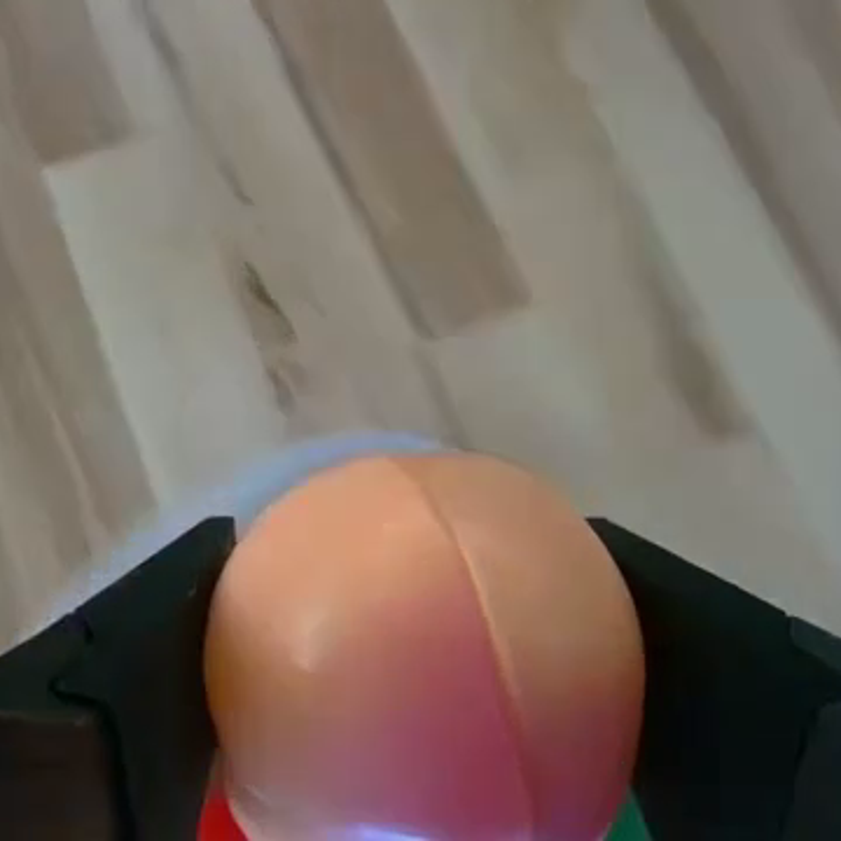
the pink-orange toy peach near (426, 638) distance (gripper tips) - 1.5 in
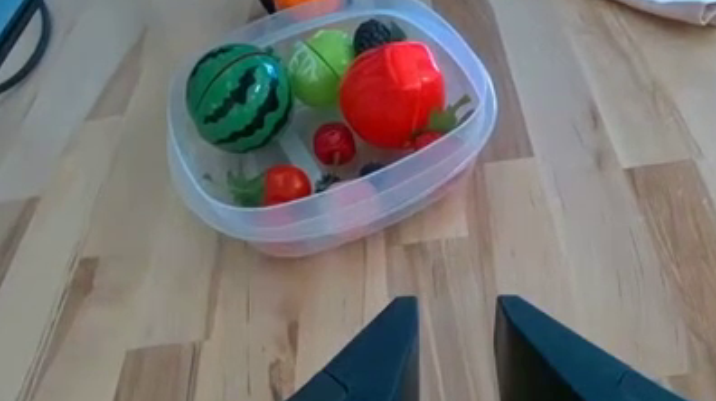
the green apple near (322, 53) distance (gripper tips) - 9.6 in
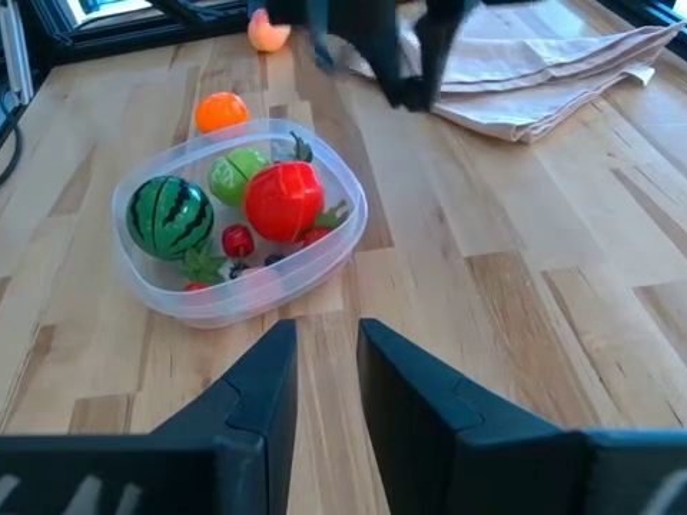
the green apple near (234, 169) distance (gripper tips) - 9.6 in
